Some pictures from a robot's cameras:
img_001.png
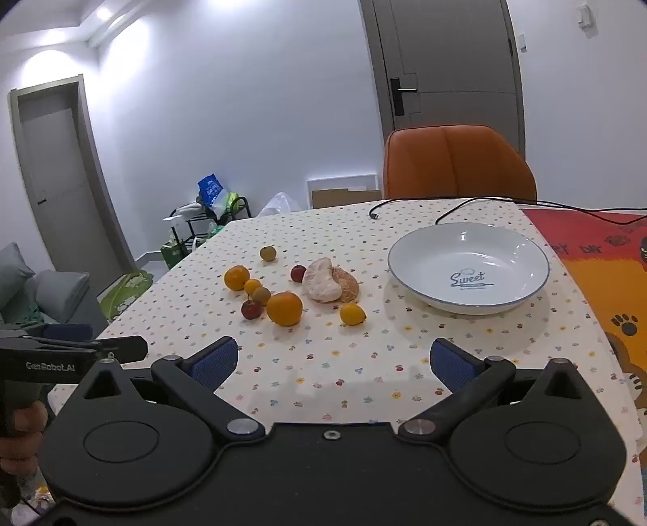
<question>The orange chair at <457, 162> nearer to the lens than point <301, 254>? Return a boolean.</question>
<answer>false</answer>
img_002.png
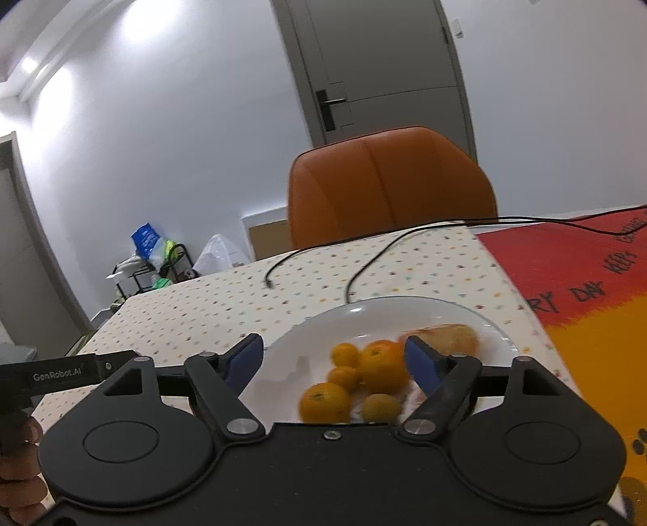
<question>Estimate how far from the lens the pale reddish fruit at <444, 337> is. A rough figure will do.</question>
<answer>21 cm</answer>
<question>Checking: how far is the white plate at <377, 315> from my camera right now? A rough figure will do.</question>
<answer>27 cm</answer>
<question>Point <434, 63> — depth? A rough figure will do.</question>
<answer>128 cm</answer>
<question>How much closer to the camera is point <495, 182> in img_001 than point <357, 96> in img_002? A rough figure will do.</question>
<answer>65 cm</answer>
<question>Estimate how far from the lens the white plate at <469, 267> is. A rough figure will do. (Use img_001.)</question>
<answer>38 cm</answer>
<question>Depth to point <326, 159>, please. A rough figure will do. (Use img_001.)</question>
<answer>184 cm</answer>
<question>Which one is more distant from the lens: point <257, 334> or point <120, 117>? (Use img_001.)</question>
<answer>point <120, 117></answer>
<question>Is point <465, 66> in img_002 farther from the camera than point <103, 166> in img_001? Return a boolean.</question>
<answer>false</answer>
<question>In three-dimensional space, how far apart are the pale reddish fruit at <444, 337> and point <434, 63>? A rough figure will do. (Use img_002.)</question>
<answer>164 cm</answer>
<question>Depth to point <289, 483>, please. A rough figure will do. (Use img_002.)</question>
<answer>4 cm</answer>
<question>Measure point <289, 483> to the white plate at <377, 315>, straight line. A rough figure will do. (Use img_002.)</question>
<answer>24 cm</answer>
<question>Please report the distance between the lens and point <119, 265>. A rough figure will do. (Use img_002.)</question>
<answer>173 cm</answer>
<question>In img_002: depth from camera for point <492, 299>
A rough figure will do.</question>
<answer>28 cm</answer>
